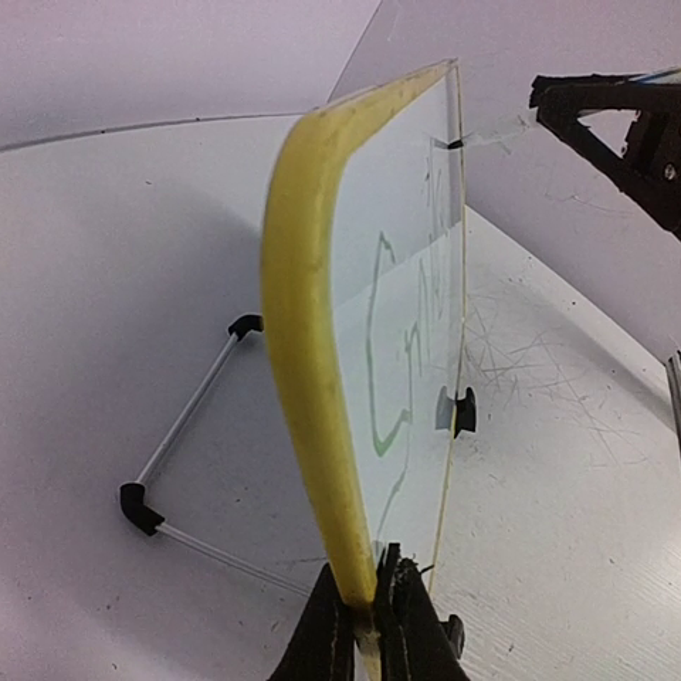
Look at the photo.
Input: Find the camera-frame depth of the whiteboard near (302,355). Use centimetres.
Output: Approximately 5.2 cm.
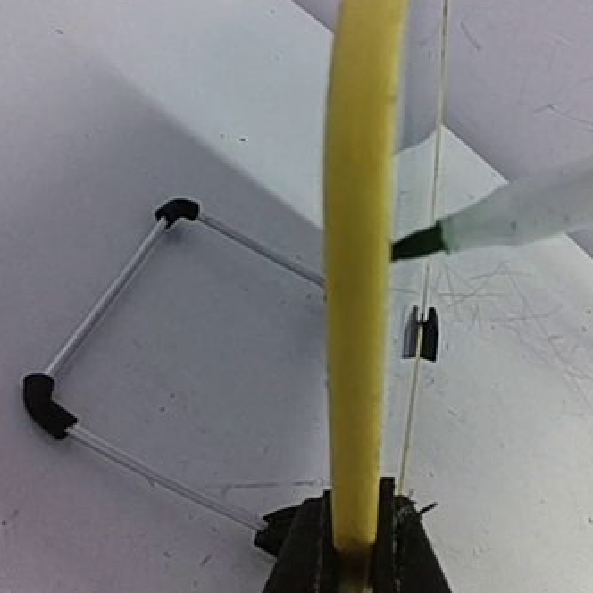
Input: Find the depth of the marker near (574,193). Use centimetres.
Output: Approximately 7.1 cm.
